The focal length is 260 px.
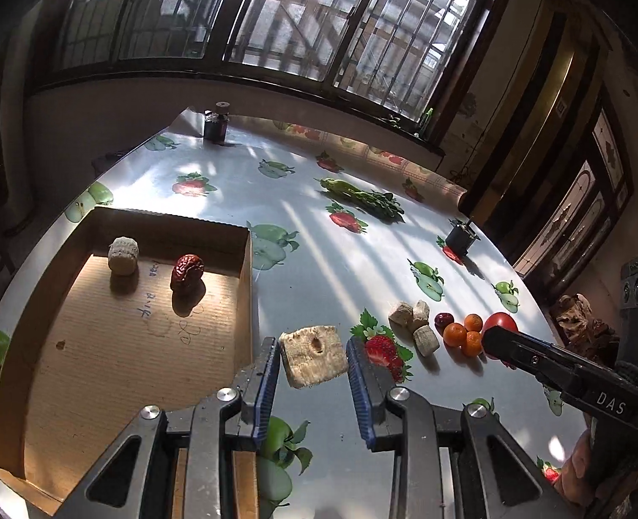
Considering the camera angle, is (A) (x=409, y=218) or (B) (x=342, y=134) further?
(B) (x=342, y=134)

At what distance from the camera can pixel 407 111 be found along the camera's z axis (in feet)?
4.295

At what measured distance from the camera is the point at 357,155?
684mm

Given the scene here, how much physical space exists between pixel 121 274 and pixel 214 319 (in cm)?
11.2

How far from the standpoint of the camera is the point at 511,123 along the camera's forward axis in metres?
1.096

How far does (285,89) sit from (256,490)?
4.447 feet

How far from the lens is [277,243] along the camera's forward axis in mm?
342

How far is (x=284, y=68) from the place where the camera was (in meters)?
1.107

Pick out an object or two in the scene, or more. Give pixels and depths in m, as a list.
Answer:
- table (335, 253): 0.370 m
- pale tan block (313, 356): 0.108 m
- cardboard box (123, 313): 0.186 m

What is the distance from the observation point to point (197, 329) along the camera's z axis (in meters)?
0.208

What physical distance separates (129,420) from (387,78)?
1.622 m

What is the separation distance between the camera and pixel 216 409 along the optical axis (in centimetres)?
6.7

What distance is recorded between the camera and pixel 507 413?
247 mm

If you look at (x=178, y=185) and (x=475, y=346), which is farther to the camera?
(x=178, y=185)

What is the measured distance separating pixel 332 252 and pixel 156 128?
4.218 ft

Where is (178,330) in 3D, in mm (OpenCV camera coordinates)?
(-124, 61, 199)

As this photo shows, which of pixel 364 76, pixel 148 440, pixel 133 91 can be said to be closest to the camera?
pixel 148 440

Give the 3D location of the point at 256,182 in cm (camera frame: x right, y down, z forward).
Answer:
(-11.3, -14.0, 44.9)
